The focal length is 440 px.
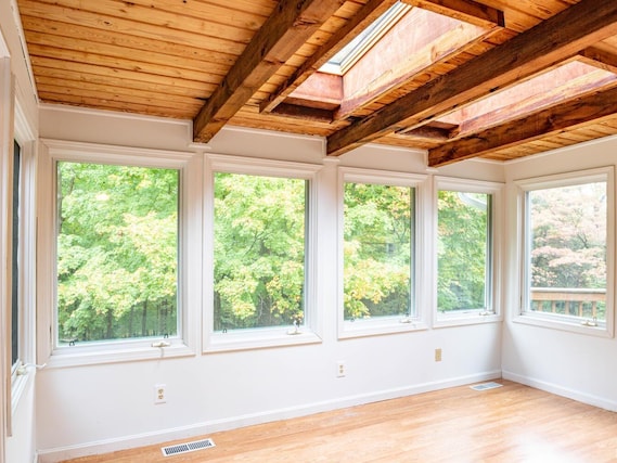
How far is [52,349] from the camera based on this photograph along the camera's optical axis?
2.76m

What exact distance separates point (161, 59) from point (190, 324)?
5.94ft

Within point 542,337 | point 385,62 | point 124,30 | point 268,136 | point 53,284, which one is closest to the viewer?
point 124,30

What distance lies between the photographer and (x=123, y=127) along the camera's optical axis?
9.57 feet

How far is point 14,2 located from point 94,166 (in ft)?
4.75

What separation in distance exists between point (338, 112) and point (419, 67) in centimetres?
83

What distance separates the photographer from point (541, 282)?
425 centimetres

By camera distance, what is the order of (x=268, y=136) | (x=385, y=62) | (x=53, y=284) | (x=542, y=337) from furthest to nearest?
(x=542, y=337) → (x=268, y=136) → (x=53, y=284) → (x=385, y=62)

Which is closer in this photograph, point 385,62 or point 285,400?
point 385,62

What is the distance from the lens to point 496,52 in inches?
78.2

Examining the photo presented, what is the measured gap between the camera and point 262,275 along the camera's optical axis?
341cm

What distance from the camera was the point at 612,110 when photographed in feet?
8.43

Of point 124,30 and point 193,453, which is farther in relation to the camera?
point 193,453

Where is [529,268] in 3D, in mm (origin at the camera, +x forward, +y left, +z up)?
(4344, -2196, -366)

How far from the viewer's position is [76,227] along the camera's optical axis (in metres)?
2.87

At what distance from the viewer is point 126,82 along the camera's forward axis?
2.37m

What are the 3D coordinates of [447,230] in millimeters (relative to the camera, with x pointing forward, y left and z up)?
(4270, -1357, 10)

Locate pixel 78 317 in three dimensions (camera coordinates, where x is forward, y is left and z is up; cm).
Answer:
(288, 153, -57)

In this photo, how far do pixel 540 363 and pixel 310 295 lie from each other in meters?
2.37

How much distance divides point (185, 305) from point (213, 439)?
95 cm

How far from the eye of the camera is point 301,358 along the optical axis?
3.46 m

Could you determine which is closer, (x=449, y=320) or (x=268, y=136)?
(x=268, y=136)

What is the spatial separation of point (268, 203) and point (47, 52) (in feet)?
5.92
